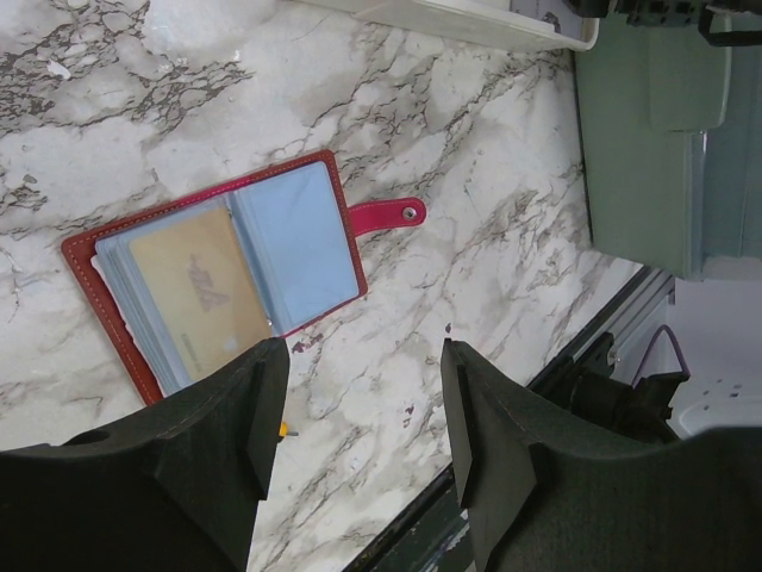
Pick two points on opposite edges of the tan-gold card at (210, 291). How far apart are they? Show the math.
Physical size ≈ 5.1 cm
Opposite edges: (160, 312), (248, 276)
Size in pixels = sqrt((248 - 160)^2 + (312 - 276)^2) = 95 px
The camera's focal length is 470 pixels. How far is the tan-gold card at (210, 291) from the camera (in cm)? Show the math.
Depth = focal length * physical size / size in pixels = 470 * 5.1 / 95 = 25.2 cm
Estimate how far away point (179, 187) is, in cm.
24.8
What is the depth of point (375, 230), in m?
0.341
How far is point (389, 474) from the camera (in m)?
0.407
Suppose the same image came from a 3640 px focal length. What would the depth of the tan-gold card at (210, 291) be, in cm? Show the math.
Depth = focal length * physical size / size in pixels = 3640 * 5.1 / 95 = 195.4 cm
